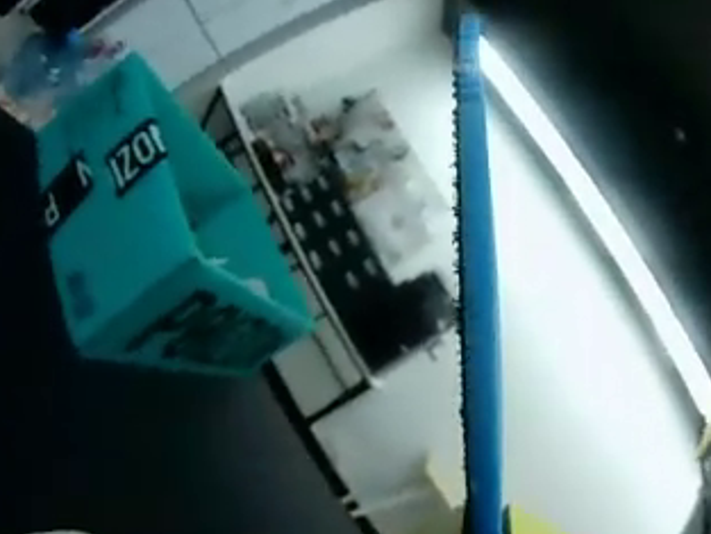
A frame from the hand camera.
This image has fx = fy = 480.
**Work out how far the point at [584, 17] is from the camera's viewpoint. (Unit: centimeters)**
Maybe 284.2 cm.

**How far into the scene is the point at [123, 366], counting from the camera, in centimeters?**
Somewhere near 45.1 cm.

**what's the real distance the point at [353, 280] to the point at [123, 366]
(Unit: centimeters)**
243.3 cm

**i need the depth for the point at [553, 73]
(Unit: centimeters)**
Looks like 322.0 cm.

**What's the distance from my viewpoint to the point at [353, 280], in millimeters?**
That's 2873 mm.

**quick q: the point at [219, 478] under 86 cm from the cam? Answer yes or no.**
Yes.

